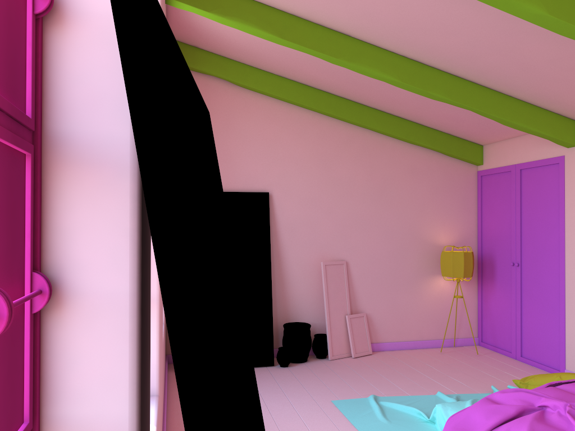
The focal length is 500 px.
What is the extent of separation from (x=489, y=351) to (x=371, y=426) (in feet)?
11.2

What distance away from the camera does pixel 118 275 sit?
3.52 ft

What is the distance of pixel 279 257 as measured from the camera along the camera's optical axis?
6689 mm

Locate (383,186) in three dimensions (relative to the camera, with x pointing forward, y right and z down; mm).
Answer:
(7041, 1362, -490)

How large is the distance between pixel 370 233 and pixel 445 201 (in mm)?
1244

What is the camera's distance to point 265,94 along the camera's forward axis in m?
6.61

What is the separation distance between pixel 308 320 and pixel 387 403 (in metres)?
2.08

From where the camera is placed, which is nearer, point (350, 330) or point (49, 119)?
point (49, 119)

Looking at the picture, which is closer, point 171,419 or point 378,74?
point 171,419

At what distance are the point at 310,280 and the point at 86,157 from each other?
585cm

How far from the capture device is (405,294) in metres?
7.10

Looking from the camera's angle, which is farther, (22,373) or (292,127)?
(292,127)

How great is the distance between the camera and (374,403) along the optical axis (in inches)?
191

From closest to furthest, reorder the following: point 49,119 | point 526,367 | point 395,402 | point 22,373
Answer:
1. point 22,373
2. point 49,119
3. point 395,402
4. point 526,367

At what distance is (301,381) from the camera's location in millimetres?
5620

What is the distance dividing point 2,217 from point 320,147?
20.2 feet

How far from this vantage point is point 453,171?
7294mm

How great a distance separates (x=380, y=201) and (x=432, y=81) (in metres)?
2.21

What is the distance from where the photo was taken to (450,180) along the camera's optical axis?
287 inches

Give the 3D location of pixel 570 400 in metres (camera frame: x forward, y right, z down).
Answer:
(3.91, 2.22, 1.41)

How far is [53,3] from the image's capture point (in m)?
1.02

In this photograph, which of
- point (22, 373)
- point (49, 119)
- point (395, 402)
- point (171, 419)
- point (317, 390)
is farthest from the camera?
point (317, 390)

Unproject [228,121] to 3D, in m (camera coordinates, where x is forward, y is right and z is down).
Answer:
(6.55, -0.77, -1.31)
